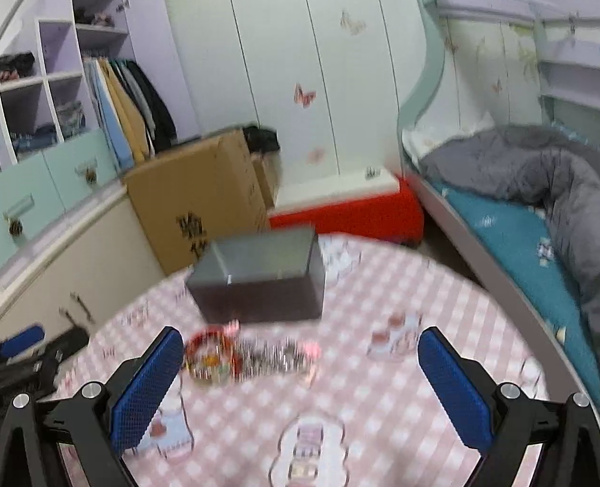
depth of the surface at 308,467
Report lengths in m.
0.174 m
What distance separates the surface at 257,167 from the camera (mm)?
1342 mm
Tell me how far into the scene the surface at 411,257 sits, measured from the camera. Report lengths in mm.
364 mm
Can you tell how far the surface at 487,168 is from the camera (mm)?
1021 mm
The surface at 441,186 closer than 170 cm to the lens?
yes
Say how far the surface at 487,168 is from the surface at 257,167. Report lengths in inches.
40.6 in
